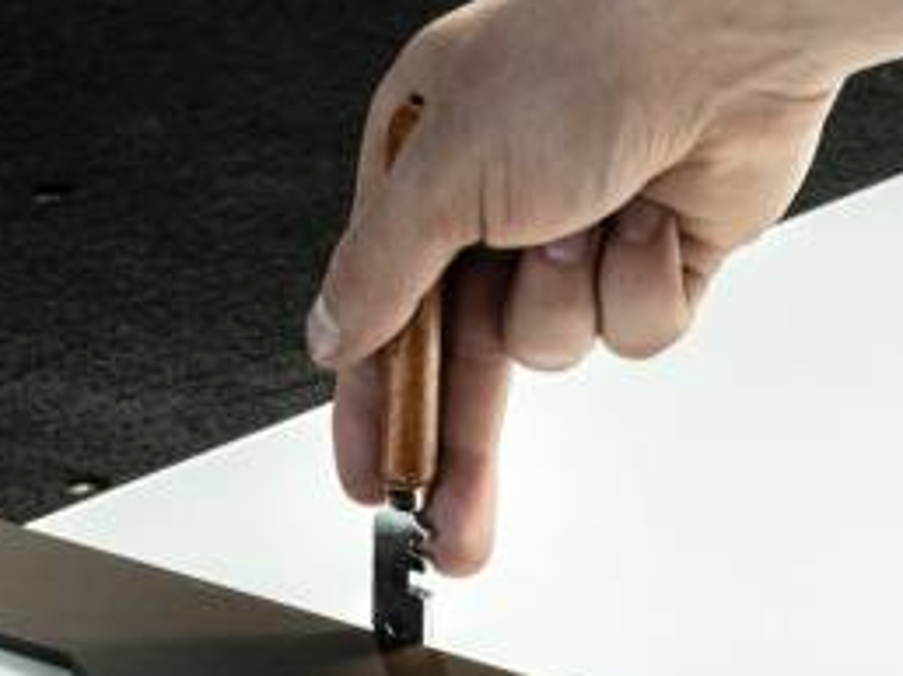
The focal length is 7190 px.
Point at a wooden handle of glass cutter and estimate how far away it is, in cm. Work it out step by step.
Position in the image: (411, 369)
Edges: (411, 96), (414, 492)
Size in pixels = √((414 − 411)² + (492 − 96)²) = 396 px
Physical size ≈ 9.7 cm
Distance from the camera = focal length × physical size ÷ size in pixels = 7190 × 9.7 ÷ 396 = 176.1 cm
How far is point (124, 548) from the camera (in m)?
1.856
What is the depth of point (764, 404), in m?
1.920
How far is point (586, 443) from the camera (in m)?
1.901
